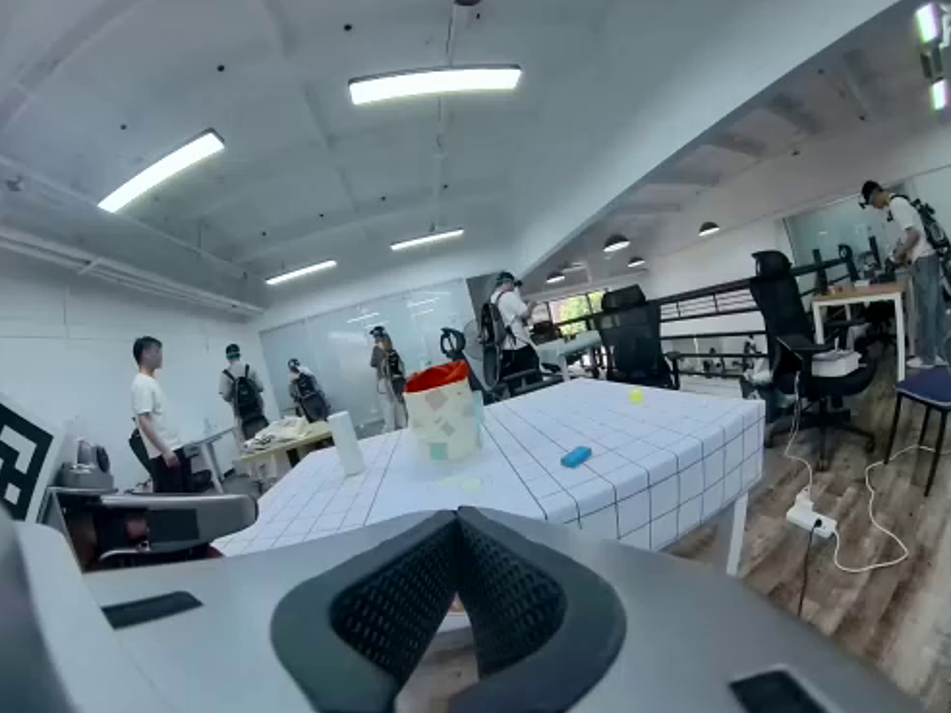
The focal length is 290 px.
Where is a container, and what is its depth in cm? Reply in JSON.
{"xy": [441, 410], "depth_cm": 69.6}
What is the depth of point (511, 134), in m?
3.50
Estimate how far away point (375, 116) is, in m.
2.75
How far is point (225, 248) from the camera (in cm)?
411.4
